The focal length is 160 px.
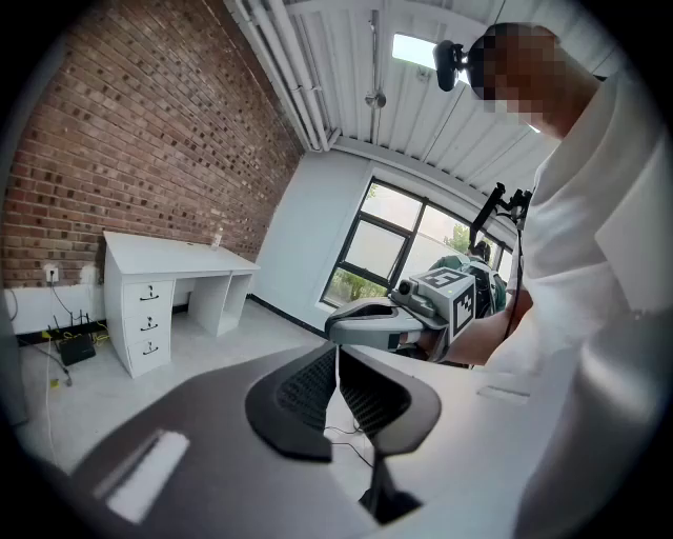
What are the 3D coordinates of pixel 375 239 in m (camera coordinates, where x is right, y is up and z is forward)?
(0.655, 0.456, 2.559)

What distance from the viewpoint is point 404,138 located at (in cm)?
173.5

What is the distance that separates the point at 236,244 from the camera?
1870 millimetres

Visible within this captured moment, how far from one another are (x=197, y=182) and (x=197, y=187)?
0.155ft

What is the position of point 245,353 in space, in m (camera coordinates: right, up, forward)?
(-0.876, -0.834, 1.299)

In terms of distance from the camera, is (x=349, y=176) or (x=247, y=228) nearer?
(x=247, y=228)

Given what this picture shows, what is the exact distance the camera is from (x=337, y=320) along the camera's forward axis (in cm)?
16.6

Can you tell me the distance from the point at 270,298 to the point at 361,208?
2.097m

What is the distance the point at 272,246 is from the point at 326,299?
1.226 m

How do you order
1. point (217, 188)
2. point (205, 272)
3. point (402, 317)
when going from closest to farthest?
point (402, 317), point (205, 272), point (217, 188)

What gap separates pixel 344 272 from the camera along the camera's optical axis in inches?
101.64

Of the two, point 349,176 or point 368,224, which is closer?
point 349,176

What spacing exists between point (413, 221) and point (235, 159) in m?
2.649

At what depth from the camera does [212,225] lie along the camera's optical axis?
1.408m

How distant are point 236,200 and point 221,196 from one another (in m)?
0.221

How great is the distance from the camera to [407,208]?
2484 mm

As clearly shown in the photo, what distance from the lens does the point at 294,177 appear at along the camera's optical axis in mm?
2386

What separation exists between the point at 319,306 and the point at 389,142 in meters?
2.711

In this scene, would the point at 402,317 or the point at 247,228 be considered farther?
the point at 247,228

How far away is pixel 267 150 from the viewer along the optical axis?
63.62 inches

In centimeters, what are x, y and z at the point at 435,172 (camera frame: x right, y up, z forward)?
(153.6, 146.7, 199.9)

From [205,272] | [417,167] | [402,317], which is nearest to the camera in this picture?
[402,317]

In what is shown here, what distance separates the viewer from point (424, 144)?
1673 mm
